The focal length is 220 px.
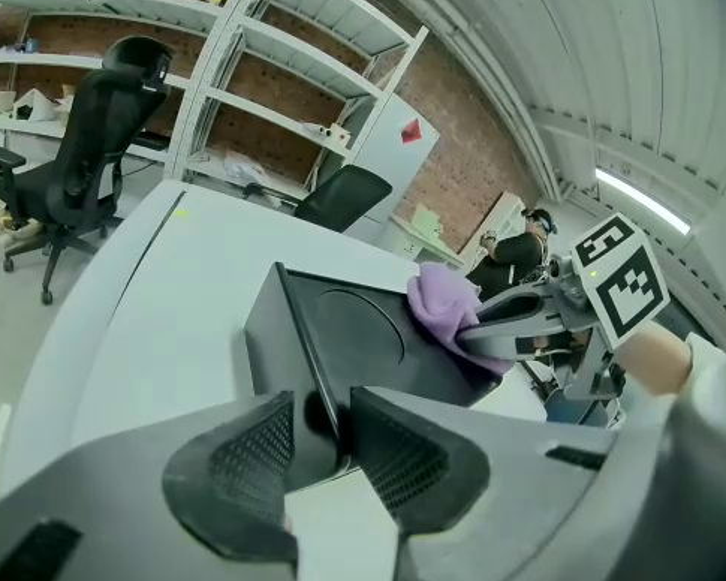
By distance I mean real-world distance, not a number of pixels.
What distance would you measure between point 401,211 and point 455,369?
106.51 inches

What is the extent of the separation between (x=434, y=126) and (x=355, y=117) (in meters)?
1.16

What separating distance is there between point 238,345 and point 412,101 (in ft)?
8.54

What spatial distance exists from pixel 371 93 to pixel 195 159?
1142 millimetres

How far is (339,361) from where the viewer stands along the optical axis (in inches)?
5.59

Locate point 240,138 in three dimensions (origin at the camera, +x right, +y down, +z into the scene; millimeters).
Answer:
(-958, -1250, 1447)

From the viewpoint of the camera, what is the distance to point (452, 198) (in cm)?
286.9

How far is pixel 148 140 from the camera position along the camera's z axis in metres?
0.80

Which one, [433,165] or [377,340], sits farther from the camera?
[433,165]

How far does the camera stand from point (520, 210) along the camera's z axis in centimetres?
310.2

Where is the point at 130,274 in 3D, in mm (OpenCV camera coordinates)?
(-224, -13, 152)

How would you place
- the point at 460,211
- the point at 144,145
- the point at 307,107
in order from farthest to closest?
the point at 460,211 > the point at 307,107 > the point at 144,145

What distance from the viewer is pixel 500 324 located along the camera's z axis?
20.5 centimetres

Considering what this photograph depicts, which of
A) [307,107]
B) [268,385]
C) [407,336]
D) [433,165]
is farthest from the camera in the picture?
[433,165]

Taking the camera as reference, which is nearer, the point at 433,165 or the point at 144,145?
the point at 144,145

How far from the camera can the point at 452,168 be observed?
2564 millimetres

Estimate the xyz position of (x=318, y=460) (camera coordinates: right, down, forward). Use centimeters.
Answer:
(-2.1, 9.1, 10.3)

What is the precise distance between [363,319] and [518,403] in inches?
19.93

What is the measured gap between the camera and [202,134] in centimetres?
123.0

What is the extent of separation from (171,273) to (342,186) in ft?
3.52

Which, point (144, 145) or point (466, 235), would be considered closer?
point (144, 145)

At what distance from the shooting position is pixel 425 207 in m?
2.79

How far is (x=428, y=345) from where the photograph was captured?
0.22 metres
